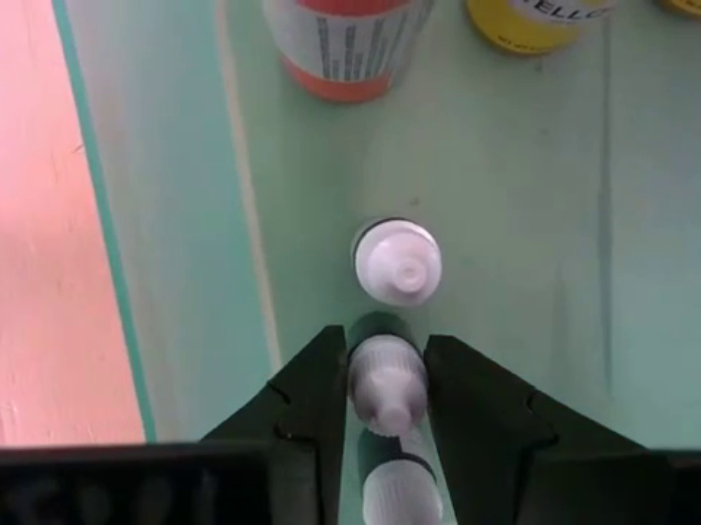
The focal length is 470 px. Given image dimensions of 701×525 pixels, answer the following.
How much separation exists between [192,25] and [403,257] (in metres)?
0.085

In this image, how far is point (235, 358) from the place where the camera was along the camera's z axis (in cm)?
13.2

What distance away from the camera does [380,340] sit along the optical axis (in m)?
0.098

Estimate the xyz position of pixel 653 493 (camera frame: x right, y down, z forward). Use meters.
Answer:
(0.026, 0.020, 0.040)

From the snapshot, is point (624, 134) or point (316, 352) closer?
point (316, 352)

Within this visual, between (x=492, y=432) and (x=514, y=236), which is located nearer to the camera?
(x=492, y=432)

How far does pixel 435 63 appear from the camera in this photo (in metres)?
0.124

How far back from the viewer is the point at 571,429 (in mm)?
63

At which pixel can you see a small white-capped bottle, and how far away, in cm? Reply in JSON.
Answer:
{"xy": [384, 374], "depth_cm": 9.0}

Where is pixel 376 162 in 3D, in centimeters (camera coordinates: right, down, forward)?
(0.7, -2.7, 12.7)

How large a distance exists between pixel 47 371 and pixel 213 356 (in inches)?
1.88

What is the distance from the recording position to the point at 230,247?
0.128 meters

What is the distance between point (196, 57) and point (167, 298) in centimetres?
6.5

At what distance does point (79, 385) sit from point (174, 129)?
0.077 m

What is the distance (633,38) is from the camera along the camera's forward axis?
124mm

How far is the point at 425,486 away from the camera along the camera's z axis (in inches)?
4.02

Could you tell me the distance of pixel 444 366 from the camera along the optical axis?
89 millimetres
